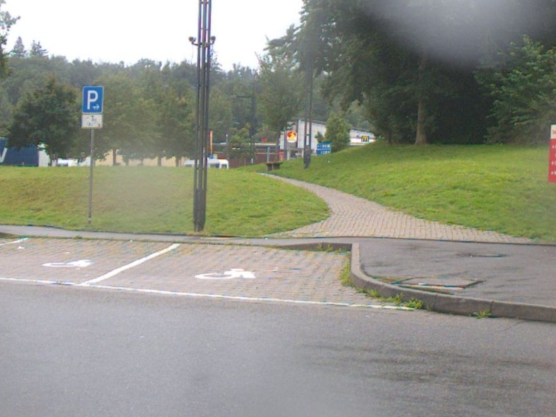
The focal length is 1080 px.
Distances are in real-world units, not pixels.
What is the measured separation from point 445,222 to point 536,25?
908 inches

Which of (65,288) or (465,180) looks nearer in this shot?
(65,288)

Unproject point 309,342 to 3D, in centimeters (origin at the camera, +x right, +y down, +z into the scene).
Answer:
(28, 112, 956)

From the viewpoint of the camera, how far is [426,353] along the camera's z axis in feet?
29.3

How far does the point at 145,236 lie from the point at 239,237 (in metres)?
1.93

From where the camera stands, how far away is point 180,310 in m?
12.0

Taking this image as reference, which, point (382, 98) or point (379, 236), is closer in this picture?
point (379, 236)

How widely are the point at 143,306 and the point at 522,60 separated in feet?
104

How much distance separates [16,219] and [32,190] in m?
2.57

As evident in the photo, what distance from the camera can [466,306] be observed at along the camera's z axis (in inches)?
453

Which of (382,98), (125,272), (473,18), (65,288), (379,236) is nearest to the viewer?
(65,288)

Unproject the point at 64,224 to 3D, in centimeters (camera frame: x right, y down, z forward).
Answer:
(-498, 34, 2537)

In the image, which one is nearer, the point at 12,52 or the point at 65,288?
the point at 65,288

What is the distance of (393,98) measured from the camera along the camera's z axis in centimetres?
4887

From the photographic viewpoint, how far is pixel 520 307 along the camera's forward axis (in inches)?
434

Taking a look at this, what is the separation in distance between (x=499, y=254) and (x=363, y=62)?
32.9 m

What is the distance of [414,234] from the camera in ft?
66.4

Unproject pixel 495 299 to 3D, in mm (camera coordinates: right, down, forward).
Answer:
(2269, 906, 11326)

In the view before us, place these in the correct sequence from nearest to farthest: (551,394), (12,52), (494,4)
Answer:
(551,394) < (494,4) < (12,52)

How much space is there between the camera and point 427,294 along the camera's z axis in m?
12.1

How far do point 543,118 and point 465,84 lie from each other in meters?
10.3

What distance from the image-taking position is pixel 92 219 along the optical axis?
82.8 ft

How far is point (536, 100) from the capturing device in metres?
40.5
